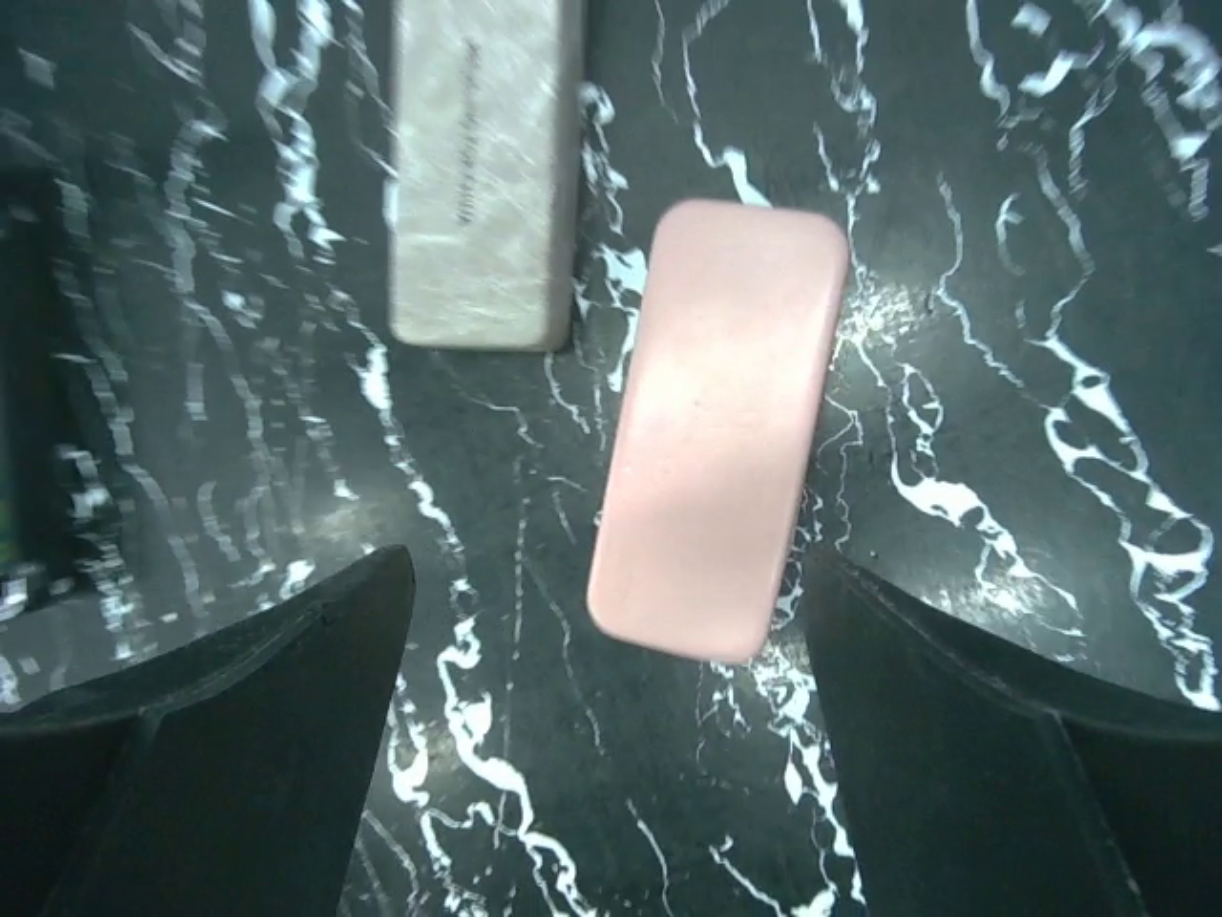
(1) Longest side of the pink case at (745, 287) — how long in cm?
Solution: 15.9 centimetres
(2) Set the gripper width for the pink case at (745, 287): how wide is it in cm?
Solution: 6.7 centimetres
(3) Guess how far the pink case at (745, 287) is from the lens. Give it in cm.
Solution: 25.4 centimetres
